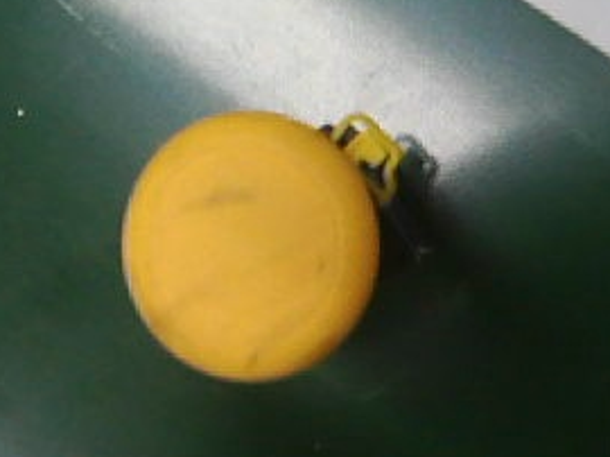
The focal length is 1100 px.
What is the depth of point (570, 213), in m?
0.214
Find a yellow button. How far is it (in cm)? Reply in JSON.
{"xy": [251, 231], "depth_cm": 15.6}
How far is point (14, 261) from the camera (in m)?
0.241
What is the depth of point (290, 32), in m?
0.232
